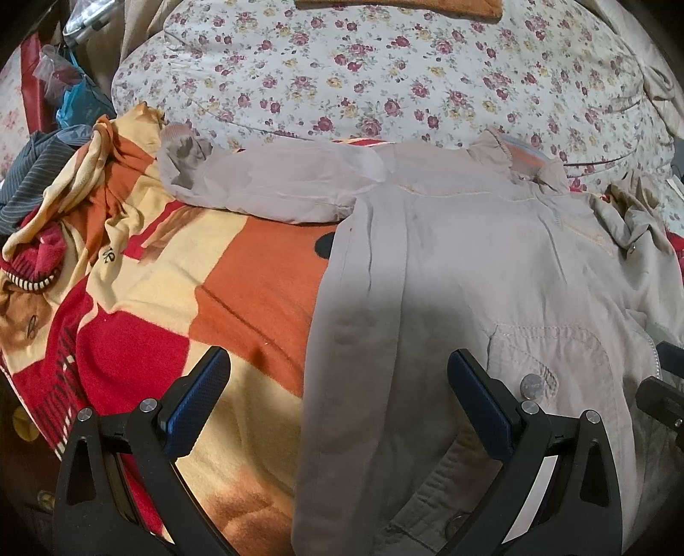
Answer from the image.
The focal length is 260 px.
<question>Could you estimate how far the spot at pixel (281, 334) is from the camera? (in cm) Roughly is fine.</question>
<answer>Along the camera's viewing axis, the spot at pixel (281, 334) is 15 cm out.</answer>
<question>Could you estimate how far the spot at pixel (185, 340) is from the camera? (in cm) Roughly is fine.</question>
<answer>Along the camera's viewing axis, the spot at pixel (185, 340) is 15 cm out.</answer>
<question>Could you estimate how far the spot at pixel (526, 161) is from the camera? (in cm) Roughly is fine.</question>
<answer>Along the camera's viewing axis, the spot at pixel (526, 161) is 31 cm out.</answer>
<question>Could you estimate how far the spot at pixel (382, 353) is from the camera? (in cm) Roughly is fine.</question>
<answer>Along the camera's viewing axis, the spot at pixel (382, 353) is 12 cm out.</answer>
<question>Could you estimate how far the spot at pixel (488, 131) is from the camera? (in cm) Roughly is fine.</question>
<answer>Along the camera's viewing axis, the spot at pixel (488, 131) is 31 cm out.</answer>
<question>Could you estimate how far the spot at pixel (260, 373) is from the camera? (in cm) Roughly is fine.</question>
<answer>Along the camera's viewing axis, the spot at pixel (260, 373) is 13 cm out.</answer>
